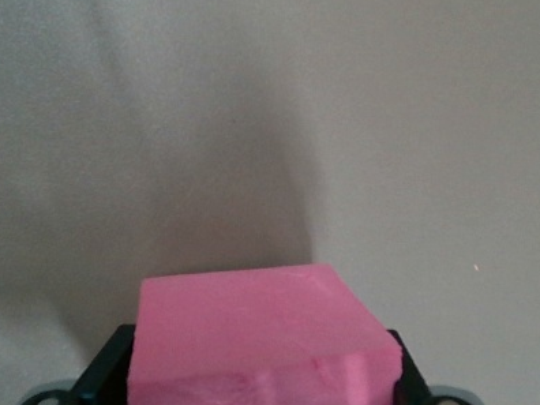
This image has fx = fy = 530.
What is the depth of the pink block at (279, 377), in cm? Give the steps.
Physical span ~ 5.9 cm
Edges: (130, 377), (398, 377)
Span in pixels = 398 - 130 = 268 px
Depth = focal length * physical span / span in pixels = 530 * 5.9 / 268 = 11.7 cm
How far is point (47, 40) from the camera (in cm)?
14.3
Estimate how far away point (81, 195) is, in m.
0.152
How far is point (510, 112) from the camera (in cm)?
20.4
